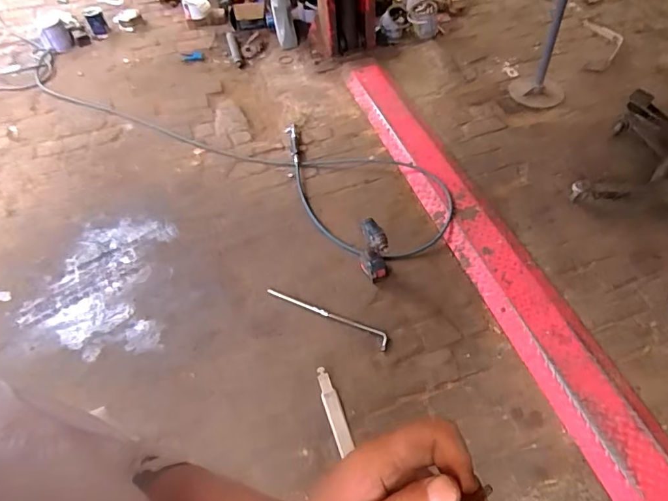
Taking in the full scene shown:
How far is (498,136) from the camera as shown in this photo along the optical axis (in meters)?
2.283

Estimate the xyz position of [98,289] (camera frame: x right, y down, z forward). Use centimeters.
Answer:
(-87.5, 14.8, 183.9)

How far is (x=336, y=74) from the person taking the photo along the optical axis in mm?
2635

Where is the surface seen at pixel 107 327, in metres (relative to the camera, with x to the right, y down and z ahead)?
(-0.799, 0.272, 1.739)

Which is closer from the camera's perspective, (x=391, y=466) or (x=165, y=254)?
(x=391, y=466)

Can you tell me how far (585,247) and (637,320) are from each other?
0.336 metres

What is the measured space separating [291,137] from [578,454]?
5.882 feet

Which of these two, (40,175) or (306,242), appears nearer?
(306,242)

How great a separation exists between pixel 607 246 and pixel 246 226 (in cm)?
147.6

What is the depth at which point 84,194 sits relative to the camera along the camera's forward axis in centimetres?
210.1

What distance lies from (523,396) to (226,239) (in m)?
1.248

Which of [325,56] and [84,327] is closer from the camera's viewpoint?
[84,327]

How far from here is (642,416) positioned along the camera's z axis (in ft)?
4.480

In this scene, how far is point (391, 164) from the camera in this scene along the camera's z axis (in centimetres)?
215.1

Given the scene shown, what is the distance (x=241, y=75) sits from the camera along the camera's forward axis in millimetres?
2734

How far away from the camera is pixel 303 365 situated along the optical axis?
1637 mm

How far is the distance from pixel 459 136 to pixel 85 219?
172.9cm

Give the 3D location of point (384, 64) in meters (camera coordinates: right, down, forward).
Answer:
(0.293, -1.064, 2.660)

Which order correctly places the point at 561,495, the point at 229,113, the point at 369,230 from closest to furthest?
the point at 561,495 → the point at 369,230 → the point at 229,113

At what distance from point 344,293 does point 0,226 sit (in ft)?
4.810

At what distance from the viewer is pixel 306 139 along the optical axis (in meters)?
2.370

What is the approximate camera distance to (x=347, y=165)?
217.2 centimetres

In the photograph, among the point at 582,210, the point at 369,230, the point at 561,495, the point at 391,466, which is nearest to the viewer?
the point at 391,466
